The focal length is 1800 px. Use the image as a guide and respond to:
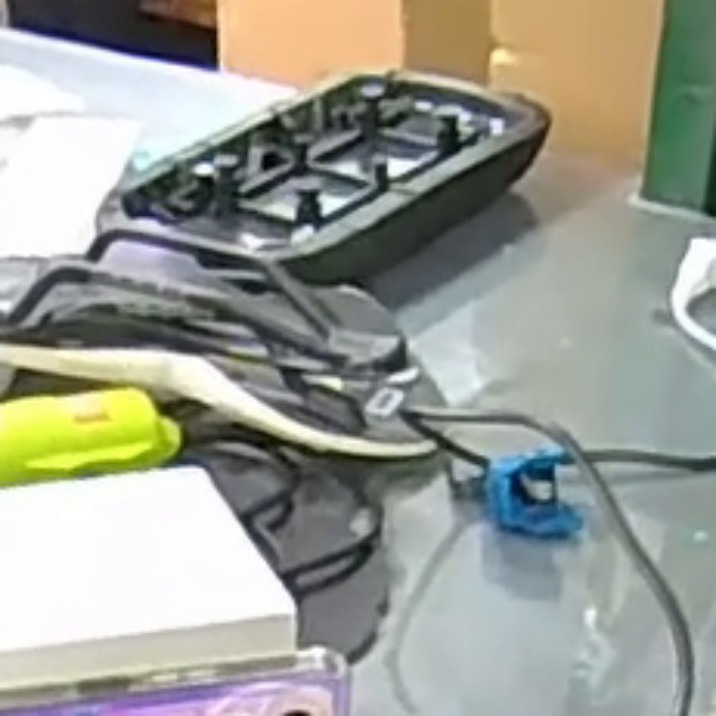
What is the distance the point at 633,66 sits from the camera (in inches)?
43.41

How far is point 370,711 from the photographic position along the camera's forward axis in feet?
2.498

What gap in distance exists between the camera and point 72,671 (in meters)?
0.531

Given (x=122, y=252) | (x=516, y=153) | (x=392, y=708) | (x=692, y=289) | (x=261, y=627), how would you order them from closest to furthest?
(x=261, y=627), (x=392, y=708), (x=122, y=252), (x=692, y=289), (x=516, y=153)

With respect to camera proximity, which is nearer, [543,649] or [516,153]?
[543,649]

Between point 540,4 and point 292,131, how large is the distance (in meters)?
0.179

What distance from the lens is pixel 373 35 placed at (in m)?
2.153

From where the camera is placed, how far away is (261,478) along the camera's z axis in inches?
30.34

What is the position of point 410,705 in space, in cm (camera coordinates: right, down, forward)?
(2.3, 14.8, 76.0)

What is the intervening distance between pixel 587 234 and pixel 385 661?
0.370m

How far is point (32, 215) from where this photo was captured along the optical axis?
97.6 cm

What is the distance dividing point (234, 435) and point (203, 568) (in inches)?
9.81

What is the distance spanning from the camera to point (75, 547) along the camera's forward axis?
579 mm

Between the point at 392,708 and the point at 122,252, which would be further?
the point at 122,252

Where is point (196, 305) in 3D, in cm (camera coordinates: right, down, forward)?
(-7.2, -2.3, 80.5)

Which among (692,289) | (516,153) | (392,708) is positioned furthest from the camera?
(516,153)

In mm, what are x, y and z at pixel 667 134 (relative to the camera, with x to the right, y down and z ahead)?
(174, -124, 1047)

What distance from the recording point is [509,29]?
1150 mm

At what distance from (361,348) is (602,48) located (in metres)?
0.402

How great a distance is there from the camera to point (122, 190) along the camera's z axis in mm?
993

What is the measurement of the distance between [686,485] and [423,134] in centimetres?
29.0

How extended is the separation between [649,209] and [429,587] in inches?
14.23
